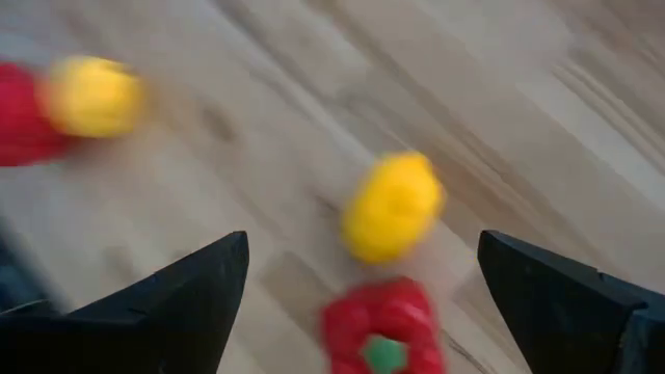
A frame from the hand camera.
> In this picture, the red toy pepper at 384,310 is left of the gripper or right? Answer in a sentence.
Measured against the claw, the red toy pepper at 384,310 lies right.
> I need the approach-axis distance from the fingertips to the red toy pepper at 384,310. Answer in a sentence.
The remaining forward travel before the fingers are even with the red toy pepper at 384,310 is 39 mm.
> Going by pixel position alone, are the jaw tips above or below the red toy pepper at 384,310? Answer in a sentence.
The jaw tips appear above the red toy pepper at 384,310 in the photo.
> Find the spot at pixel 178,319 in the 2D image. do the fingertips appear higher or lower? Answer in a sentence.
In the 2D image, the fingertips appear higher than the spot at pixel 178,319.
